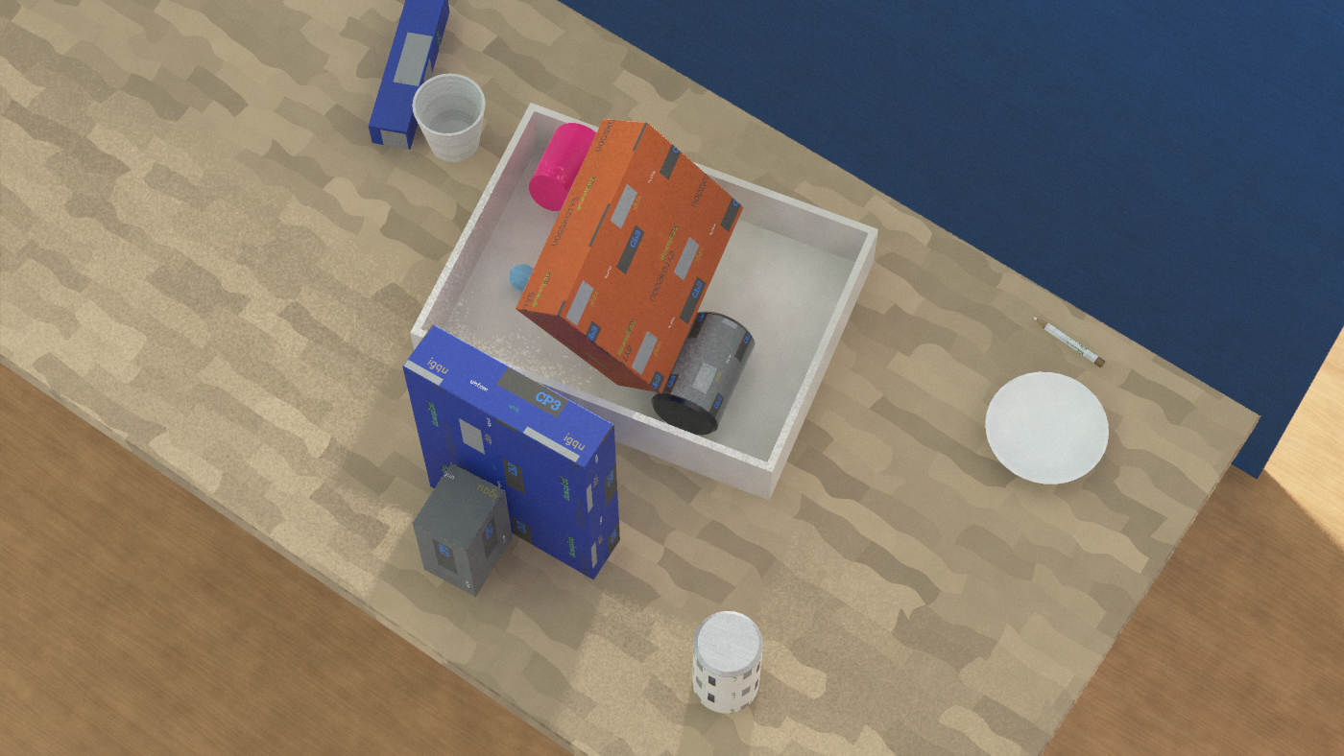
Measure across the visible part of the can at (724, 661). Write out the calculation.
Actual size ~ 6.3 cm
Endpoints: (693, 661), (761, 663)
Size in the image = sqrt((761 - 693)**2 + (663 - 661)**2) = 68 px
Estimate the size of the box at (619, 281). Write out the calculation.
Actual size ~ 23.1 cm
Endpoints: (584, 359), (680, 151)
Size in the image = sqrt((680 - 584)**2 + (359 - 151)**2) = 229 px
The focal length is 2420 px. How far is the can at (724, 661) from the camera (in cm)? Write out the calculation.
Distance = focal length * actual size / size in the image = 2420 * 6.3 / 68 = 224.2 cm
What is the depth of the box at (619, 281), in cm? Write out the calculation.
Distance = focal length * actual size / size in the image = 2420 * 23.1 / 229 = 244.1 cm
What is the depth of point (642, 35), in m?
3.456
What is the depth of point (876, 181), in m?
3.379
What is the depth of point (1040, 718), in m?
2.390
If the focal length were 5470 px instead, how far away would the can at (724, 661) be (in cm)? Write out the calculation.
Distance = focal length * actual size / size in the image = 5470 * 6.3 / 68 = 506.8 cm
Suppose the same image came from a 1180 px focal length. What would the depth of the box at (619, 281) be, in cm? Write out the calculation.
Distance = focal length * actual size / size in the image = 1180 * 23.1 / 229 = 119.0 cm
